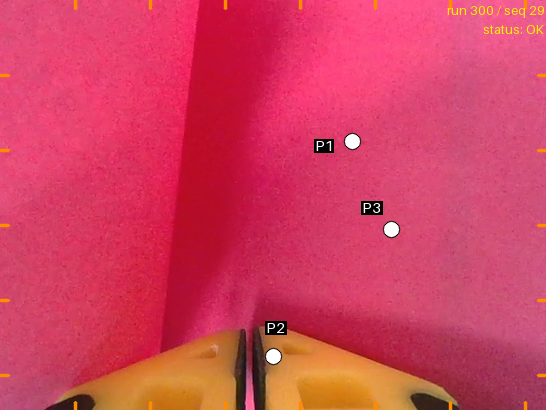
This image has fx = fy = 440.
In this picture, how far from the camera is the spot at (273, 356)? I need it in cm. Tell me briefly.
Around 7.6 cm.
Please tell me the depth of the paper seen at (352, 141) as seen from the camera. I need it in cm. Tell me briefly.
Roughly 7.8 cm.
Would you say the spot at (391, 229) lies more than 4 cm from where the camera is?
Yes.
